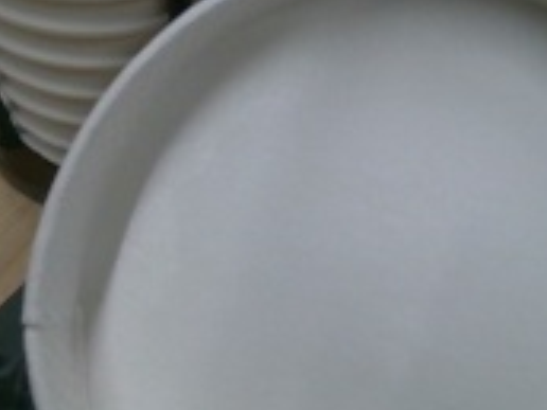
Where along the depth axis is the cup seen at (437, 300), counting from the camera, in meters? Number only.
0.072

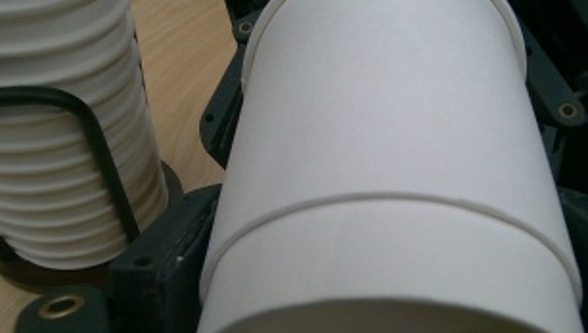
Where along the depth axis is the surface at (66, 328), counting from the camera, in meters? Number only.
0.062

